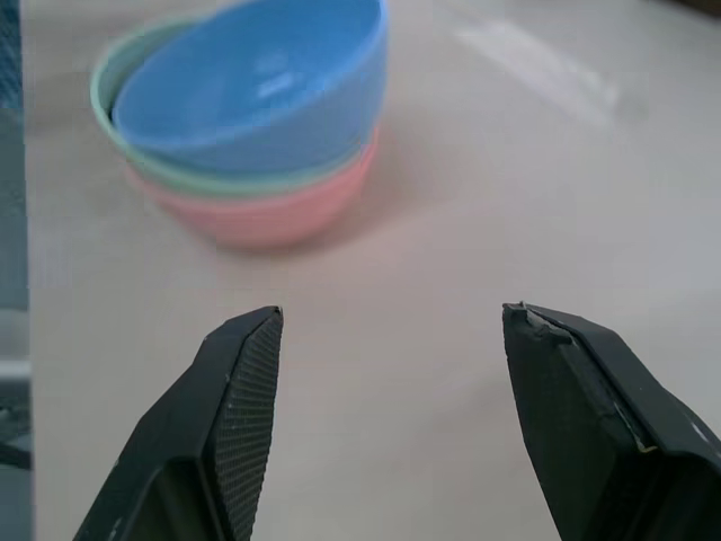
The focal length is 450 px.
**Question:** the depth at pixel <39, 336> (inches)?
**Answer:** 8.6 in.

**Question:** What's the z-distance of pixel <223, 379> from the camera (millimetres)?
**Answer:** 67 mm.

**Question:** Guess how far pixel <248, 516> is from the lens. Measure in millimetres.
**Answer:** 70 mm.

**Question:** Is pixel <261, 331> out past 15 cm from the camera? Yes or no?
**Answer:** No.

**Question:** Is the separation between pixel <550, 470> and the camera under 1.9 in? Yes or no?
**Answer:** No.

